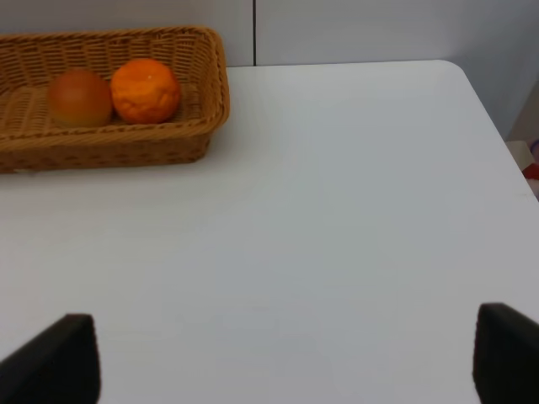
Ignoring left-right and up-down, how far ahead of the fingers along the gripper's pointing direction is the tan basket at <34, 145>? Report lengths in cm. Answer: 34.9
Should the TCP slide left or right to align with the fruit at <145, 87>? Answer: left
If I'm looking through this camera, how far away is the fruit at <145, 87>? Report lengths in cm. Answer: 51.5
